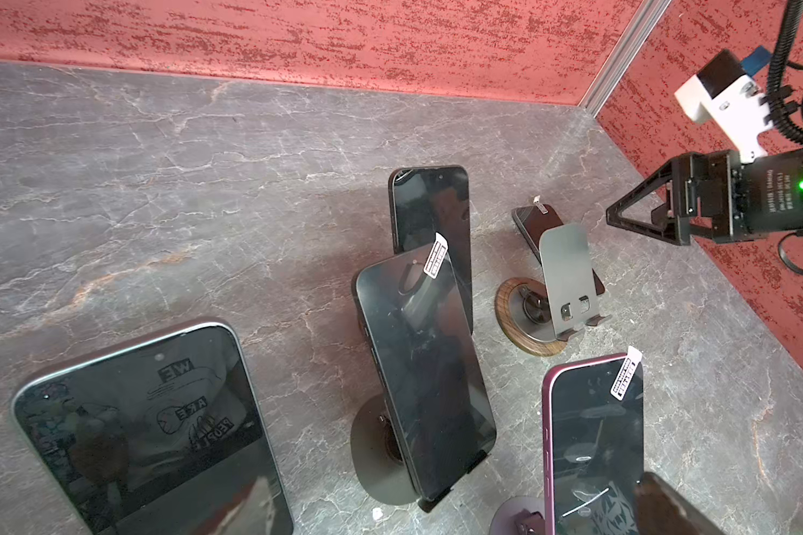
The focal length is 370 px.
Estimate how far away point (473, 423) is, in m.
0.256
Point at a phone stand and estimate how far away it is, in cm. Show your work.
Position in the image: (552, 299)
Opposite edges: (494, 306), (593, 281)
Size in the image = sqrt((593 - 494)**2 + (306 - 281)**2) = 102 px
Real size ~ 10.5 cm
Depth = focal length * real size / size in the image = 370 * 10.5 / 102 = 38.1 cm
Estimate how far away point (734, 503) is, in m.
0.378
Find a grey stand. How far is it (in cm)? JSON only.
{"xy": [383, 475], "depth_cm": 28.0}
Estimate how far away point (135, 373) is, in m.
0.145
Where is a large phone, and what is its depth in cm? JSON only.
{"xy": [141, 423], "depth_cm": 15.1}
